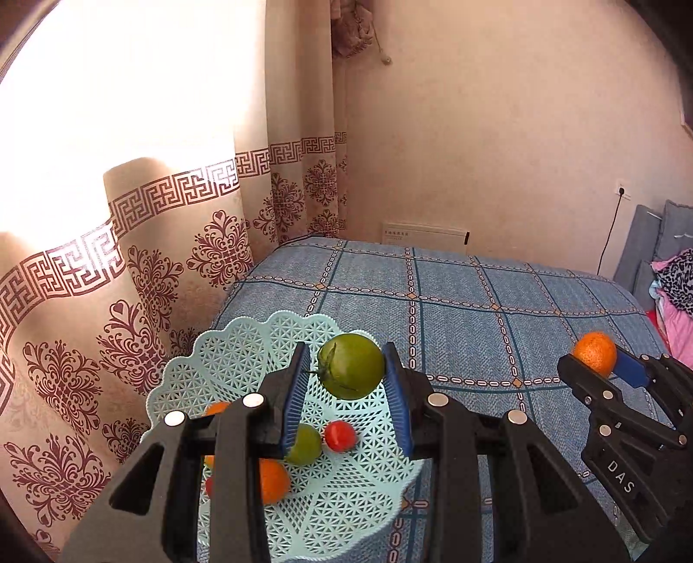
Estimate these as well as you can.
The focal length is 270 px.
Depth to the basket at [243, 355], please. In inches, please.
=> It's about 9.5 in away.
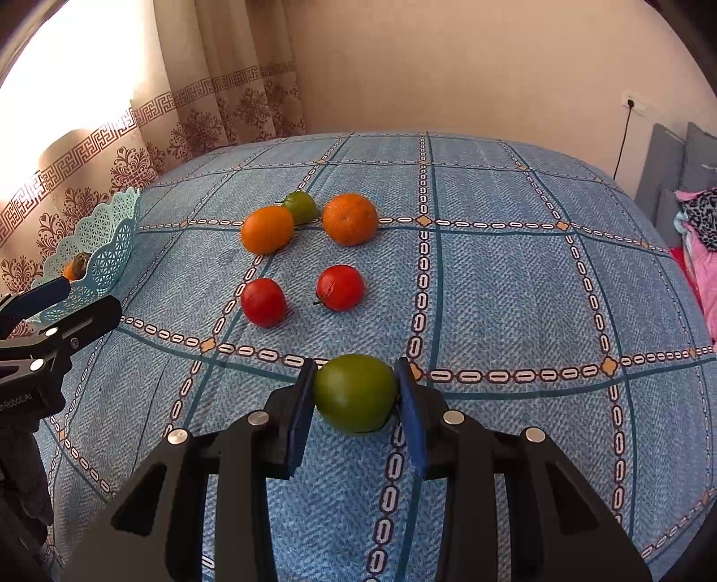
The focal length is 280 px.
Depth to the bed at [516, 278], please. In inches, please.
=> It's about 6.5 in away.
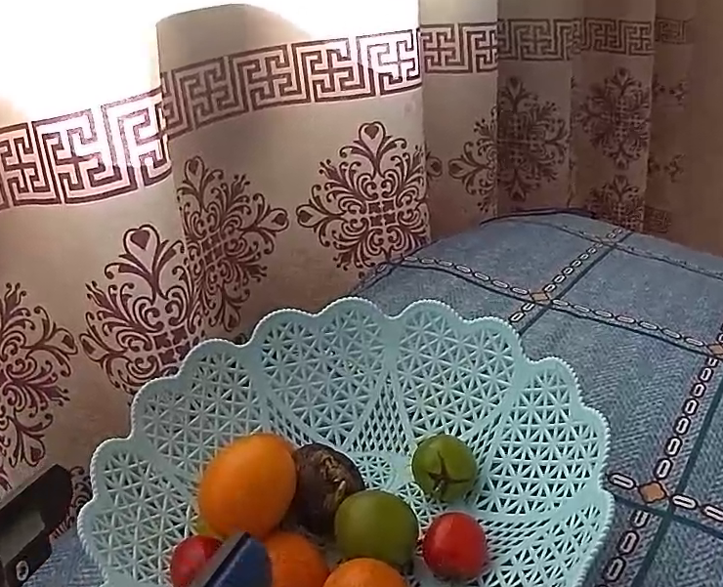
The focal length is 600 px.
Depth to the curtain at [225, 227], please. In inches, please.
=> It's about 18.9 in away.
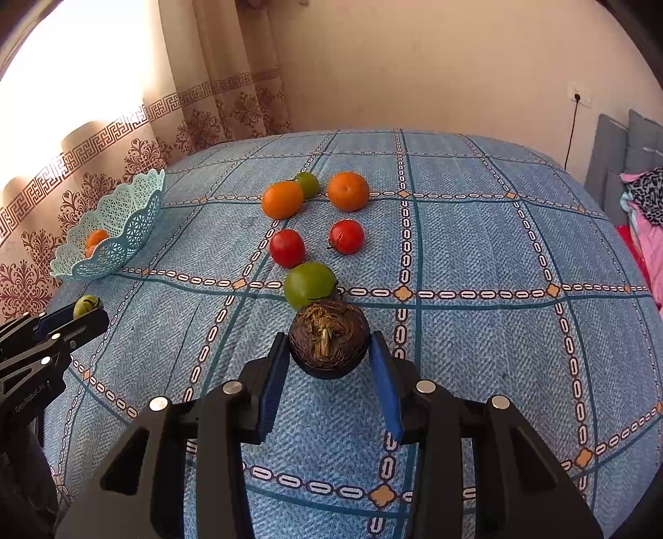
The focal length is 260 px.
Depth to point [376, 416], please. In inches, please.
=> It's about 4.7 in away.
